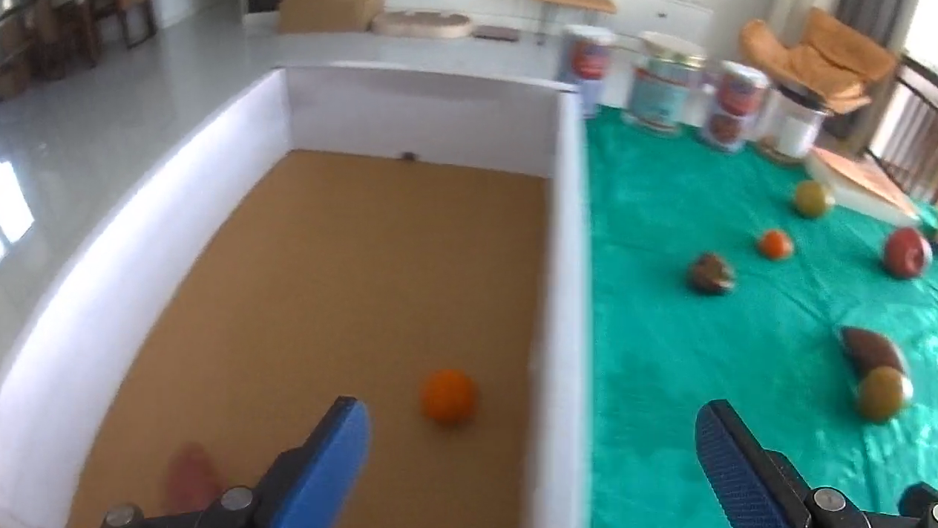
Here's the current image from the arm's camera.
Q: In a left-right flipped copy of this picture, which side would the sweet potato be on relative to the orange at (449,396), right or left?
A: Right.
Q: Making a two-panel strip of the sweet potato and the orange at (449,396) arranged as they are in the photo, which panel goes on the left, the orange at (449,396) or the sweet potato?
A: The sweet potato.
